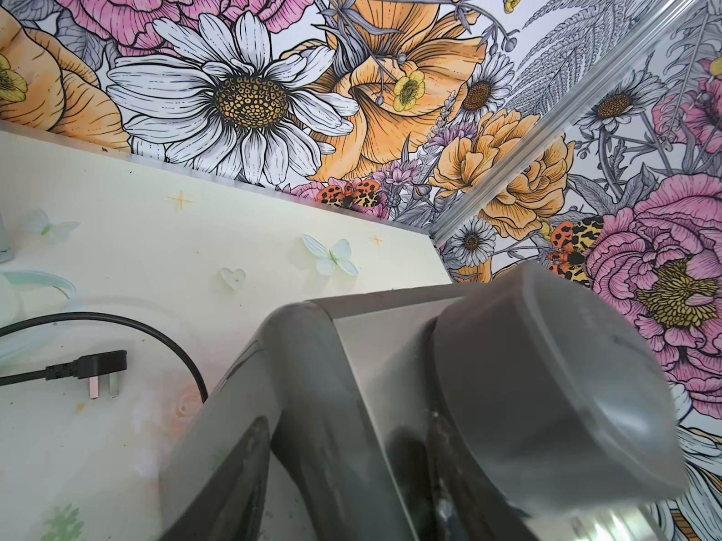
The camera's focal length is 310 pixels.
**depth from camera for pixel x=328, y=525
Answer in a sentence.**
The distance from the camera to pixel x=328, y=525 is 8.0 cm.

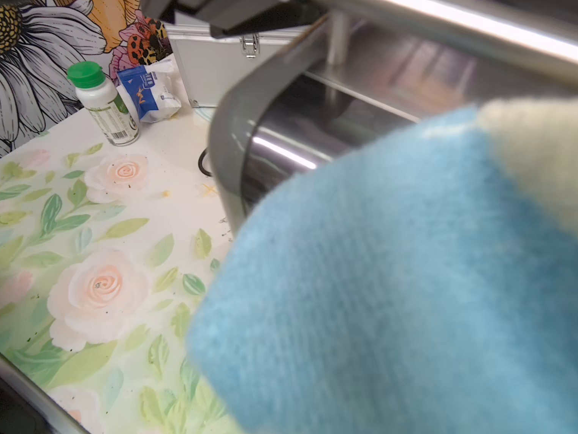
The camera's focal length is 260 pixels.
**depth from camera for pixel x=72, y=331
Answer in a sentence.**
The distance from the camera to pixel x=72, y=331 is 29.8 cm.

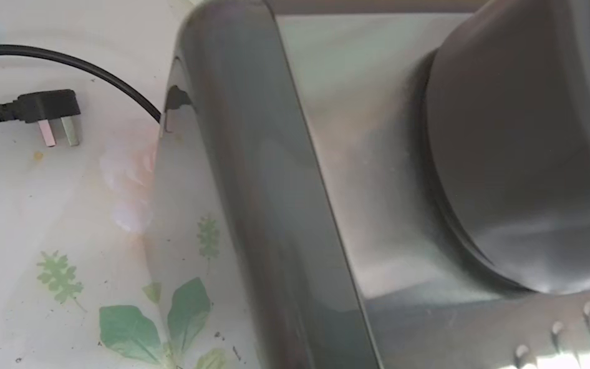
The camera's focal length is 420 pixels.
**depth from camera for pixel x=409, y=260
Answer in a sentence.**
The distance from the camera to pixel x=409, y=260 is 9.8 cm.

